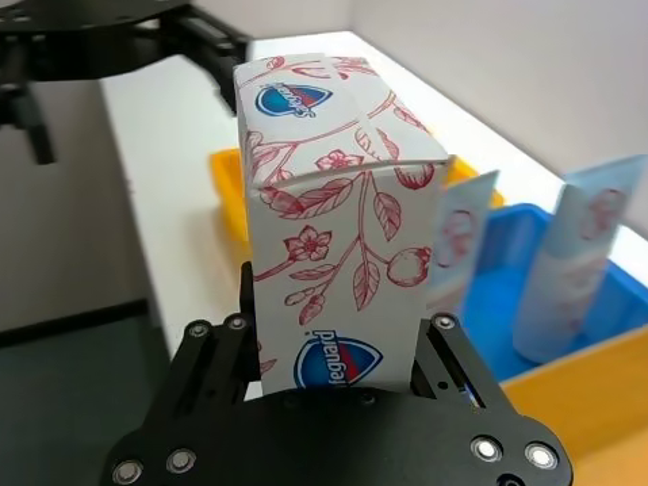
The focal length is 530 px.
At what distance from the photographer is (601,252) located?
0.36m

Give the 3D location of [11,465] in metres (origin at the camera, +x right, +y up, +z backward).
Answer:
(-0.646, -0.459, -1.083)

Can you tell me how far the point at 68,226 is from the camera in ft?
3.74

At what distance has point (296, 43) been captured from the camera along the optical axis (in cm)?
100.0

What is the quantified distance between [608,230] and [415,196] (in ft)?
1.00

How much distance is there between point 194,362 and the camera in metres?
0.14

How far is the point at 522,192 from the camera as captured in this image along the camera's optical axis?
650mm

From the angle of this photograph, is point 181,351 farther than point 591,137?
No

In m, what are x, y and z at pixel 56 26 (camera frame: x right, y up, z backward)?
(-0.130, 0.105, -0.246)

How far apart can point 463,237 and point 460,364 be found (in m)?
0.19

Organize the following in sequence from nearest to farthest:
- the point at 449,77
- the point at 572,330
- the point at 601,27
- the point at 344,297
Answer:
the point at 344,297 < the point at 572,330 < the point at 601,27 < the point at 449,77

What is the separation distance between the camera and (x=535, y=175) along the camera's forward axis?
67.7 centimetres

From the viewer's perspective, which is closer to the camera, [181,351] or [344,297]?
[344,297]

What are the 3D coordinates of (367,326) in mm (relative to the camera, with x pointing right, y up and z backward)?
(10, -19, -122)

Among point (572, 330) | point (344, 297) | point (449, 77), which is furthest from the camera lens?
point (449, 77)

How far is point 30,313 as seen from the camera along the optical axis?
49.95 inches

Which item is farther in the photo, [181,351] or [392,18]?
[392,18]

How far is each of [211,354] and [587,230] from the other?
284 mm

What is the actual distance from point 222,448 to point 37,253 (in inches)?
47.71

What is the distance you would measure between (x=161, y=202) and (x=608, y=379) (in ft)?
1.51

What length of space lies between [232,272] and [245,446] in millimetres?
408

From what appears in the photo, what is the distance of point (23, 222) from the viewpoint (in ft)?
3.58

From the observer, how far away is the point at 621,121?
576 mm
